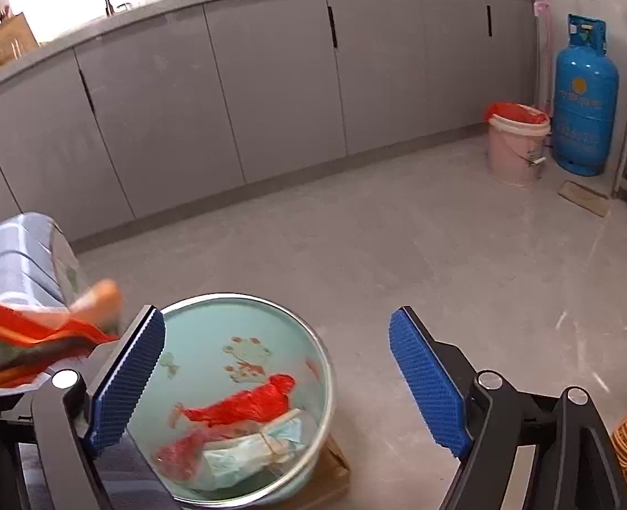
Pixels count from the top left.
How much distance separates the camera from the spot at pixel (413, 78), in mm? 1178 mm
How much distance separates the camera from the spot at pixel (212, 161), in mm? 1103 mm
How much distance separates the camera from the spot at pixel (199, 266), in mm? 1005 mm
